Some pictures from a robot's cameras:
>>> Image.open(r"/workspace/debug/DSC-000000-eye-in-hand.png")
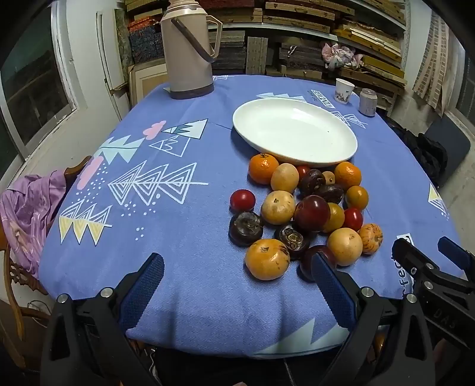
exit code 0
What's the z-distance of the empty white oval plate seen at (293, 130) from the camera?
about 35.4 centimeters
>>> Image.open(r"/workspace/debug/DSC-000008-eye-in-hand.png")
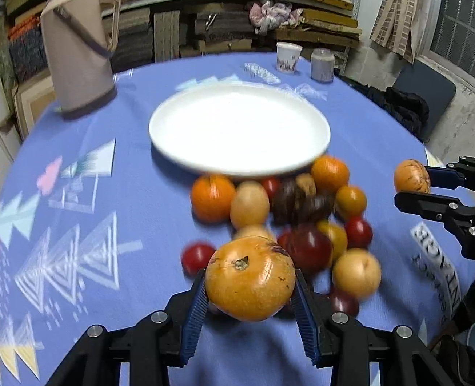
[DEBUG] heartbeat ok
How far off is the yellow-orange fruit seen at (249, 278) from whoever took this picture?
about 9.2 centimeters
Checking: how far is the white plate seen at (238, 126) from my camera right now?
about 33.5 centimeters
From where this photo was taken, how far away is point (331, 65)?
about 49.6 centimeters
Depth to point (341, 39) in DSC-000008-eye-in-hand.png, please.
about 124.4 centimeters
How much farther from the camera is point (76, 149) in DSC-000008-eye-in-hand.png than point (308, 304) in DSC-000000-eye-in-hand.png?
15.9 centimeters
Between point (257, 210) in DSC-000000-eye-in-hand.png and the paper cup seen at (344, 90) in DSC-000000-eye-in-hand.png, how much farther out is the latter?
about 23.0 centimeters
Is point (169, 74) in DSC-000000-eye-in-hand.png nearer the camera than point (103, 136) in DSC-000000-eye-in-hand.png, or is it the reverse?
point (169, 74) in DSC-000000-eye-in-hand.png
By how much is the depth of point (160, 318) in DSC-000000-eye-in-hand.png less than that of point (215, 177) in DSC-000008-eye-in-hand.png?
6.2 centimeters
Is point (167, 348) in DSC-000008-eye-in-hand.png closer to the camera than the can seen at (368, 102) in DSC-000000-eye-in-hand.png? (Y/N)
Y
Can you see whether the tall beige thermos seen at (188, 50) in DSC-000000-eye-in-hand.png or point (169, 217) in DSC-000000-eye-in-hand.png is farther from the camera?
the tall beige thermos seen at (188, 50) in DSC-000000-eye-in-hand.png
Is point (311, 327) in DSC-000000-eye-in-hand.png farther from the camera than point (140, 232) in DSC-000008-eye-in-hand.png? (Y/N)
N
